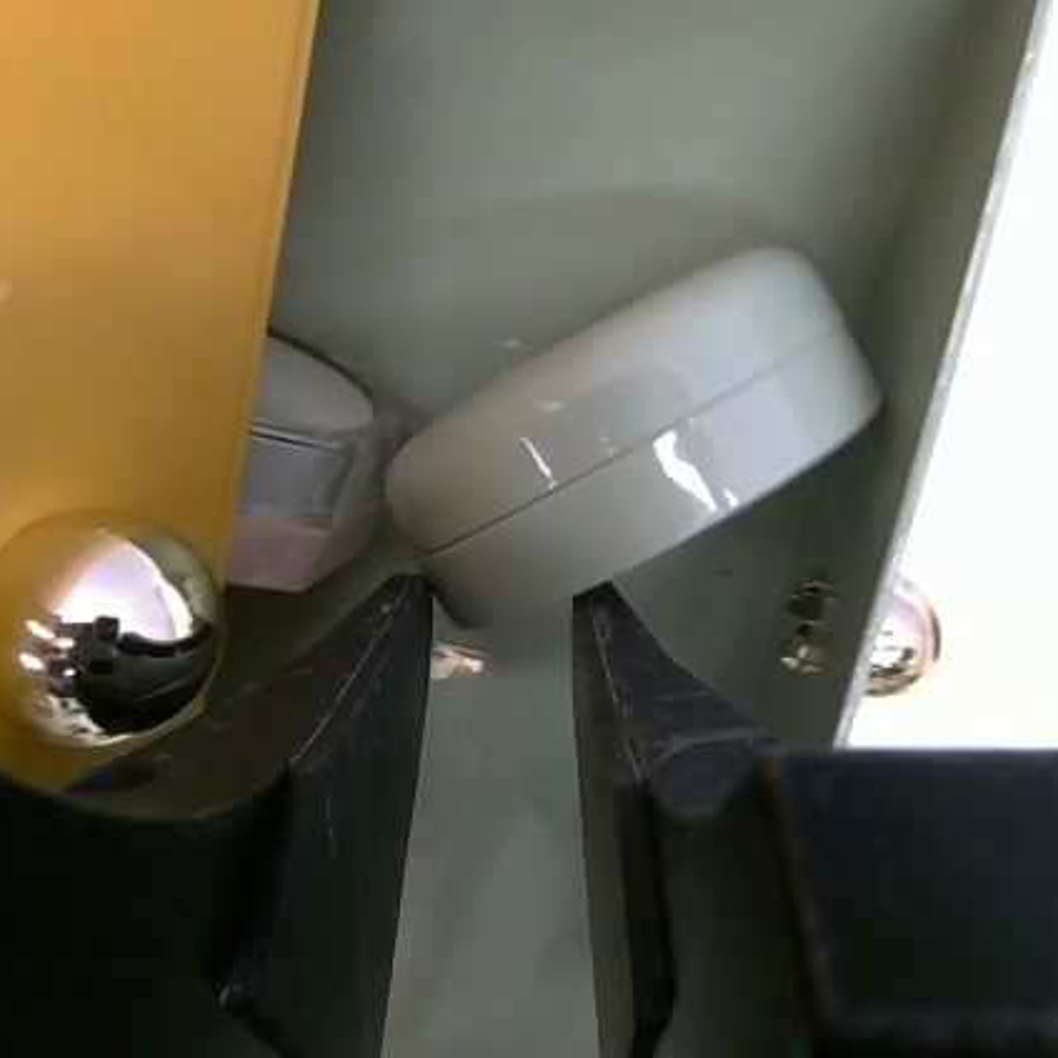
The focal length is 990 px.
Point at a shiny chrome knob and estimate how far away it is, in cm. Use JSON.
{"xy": [93, 626], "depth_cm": 9.5}
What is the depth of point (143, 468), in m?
0.107
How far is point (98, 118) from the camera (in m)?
0.095
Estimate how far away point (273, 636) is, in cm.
19.4
